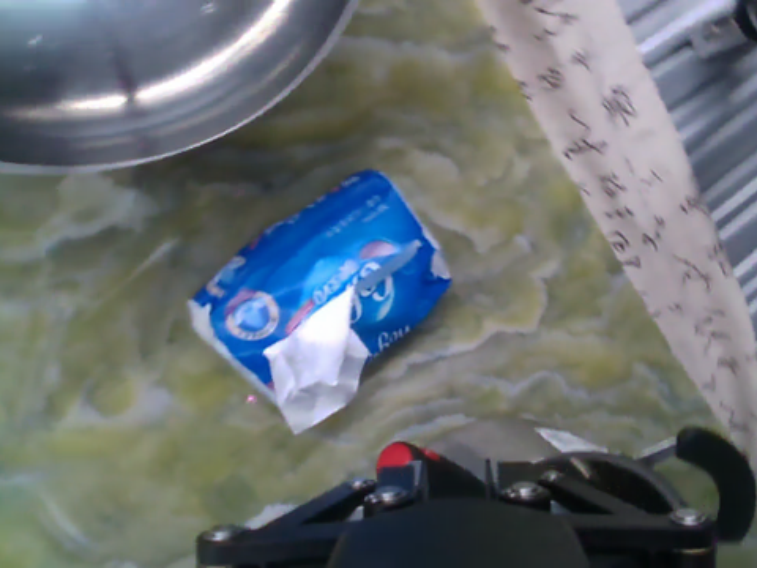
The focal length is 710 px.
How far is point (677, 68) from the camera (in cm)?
57.9
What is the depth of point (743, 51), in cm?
60.6
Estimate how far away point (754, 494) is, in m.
0.493
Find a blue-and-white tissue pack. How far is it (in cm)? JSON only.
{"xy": [336, 281], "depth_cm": 44.1}
